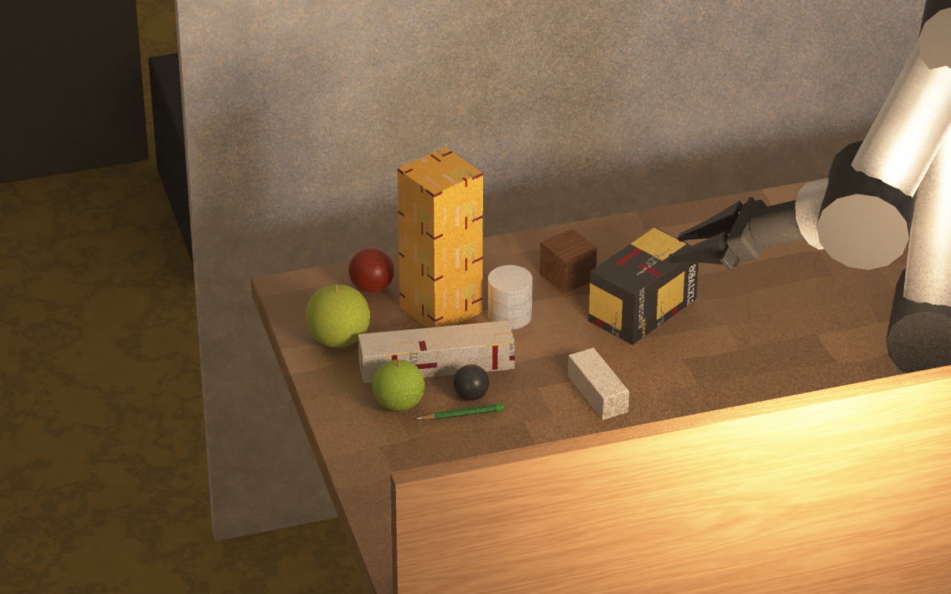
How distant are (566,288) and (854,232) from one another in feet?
2.007

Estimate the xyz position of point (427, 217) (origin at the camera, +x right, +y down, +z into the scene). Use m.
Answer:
(-0.057, -0.094, 3.400)

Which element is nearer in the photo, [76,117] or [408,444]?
[408,444]

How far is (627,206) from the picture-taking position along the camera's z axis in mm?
4134

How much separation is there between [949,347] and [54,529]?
1.634 m

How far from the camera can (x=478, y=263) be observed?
11.416 feet

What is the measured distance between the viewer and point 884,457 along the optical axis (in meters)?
3.036

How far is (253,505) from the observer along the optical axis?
4264 mm

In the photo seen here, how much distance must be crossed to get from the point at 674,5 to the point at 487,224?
0.415m

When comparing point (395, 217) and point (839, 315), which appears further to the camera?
point (395, 217)

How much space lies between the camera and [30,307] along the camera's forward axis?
15.541 feet

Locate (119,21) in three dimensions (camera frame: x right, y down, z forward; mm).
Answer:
(-605, -468, 4892)

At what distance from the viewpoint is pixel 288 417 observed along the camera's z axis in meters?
4.183

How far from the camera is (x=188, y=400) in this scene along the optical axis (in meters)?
4.546

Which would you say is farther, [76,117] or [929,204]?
[76,117]

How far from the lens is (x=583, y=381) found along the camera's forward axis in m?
3.389

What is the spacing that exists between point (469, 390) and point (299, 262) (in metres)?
0.713
